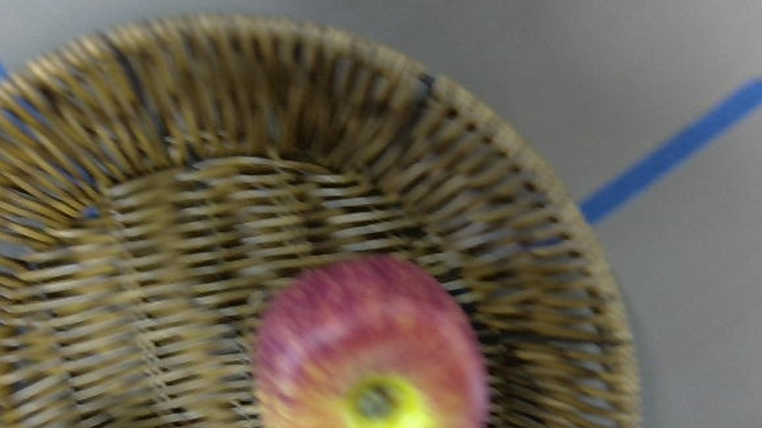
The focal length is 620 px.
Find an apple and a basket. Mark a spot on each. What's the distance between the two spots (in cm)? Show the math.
Apple: at (374, 395), depth ~ 16.2 cm
Basket: at (118, 204), depth ~ 21.4 cm
Offset across the image ~ 10.3 cm
Depth offset = 21.4 - 16.2 = 5.2 cm
Straight-line distance = sqrt(offset across the image**2 + depth offset**2) = sqrt(10.3**2 + 5.2**2) = 11.5 cm
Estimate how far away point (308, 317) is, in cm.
16.3
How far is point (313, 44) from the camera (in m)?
0.17
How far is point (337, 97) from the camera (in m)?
0.19
